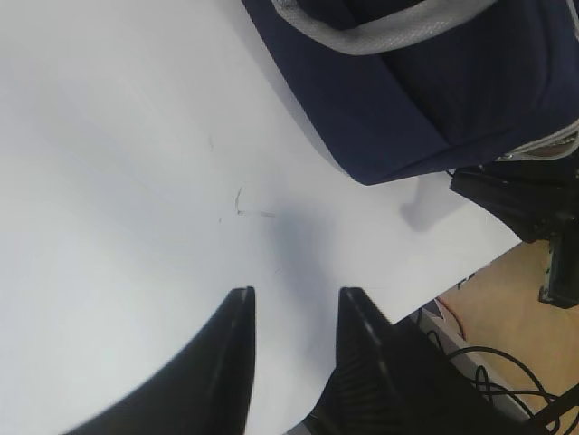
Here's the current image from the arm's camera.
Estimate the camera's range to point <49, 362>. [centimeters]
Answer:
32.7 cm
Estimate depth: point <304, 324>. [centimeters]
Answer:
37.1 cm
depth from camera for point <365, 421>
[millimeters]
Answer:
89 mm
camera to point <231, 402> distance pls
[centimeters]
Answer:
8.0 cm
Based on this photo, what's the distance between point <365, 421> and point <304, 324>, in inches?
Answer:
11.4 in
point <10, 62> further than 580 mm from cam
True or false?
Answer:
False
